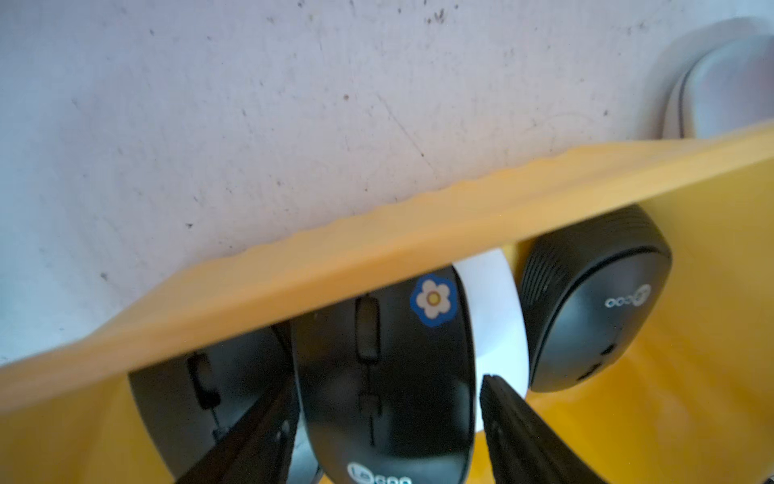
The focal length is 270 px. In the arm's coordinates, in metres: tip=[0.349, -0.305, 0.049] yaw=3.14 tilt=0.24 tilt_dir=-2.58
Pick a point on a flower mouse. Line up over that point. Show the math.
Flower mouse: pixel (383, 410)
Going straight down, the gripper lands at: (388, 391)
Gap right in the picture: about -0.004 m
Gap up in the picture: about 0.007 m, ignoring height (the point only appears below the landing spot because of the viewpoint)
Picture right, in the arm's axes = (cos(yaw), sin(yaw)) = (cos(3.14), sin(3.14)) = (-1.000, 0.002)
Picture up, in the arm's axes = (-sin(yaw), cos(yaw)) = (-0.002, -1.000)
Move = gap right * picture right + gap up * picture up = -0.004 * (-1.000, 0.002) + 0.007 * (-0.002, -1.000) = (0.004, -0.007) m
Goal = tip + move = (0.349, -0.305) + (0.004, -0.007) = (0.353, -0.312) m
Distance to move = sqrt(0.004^2 + (-0.007)^2) = 0.008 m
Lined up before moving (within 0.02 m)? 0.008 < 0.02, so yes
